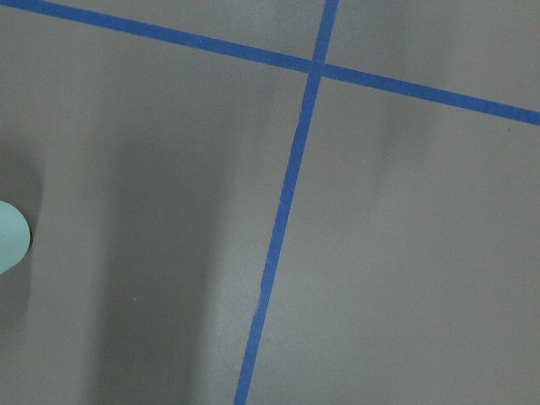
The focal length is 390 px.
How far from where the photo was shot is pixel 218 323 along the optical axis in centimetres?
32.8

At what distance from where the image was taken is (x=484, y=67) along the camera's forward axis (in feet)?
1.015

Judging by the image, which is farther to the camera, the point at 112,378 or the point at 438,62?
the point at 112,378

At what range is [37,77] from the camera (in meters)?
0.307

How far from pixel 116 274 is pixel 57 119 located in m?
0.134

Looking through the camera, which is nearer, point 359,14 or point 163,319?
point 359,14

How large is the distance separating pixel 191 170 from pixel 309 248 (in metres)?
0.116

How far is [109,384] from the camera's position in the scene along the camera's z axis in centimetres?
33.2

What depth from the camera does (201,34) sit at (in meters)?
0.305

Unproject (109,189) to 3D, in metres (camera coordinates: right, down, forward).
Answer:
(-0.131, -0.010, 0.316)

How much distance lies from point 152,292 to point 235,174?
0.398 feet

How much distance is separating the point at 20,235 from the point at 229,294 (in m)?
0.169

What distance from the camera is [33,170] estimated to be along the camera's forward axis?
0.314 m

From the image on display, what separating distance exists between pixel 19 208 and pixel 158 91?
0.487 feet

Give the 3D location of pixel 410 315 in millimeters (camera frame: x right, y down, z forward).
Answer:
(118, 97, 329)

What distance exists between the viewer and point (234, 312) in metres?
0.328

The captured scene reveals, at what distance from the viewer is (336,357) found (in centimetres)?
33.2

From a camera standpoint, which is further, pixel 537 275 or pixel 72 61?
pixel 537 275

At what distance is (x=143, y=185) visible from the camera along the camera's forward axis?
316mm

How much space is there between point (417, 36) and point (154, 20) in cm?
20.6

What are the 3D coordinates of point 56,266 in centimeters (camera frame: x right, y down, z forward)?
(-17.7, 5.4, 32.1)
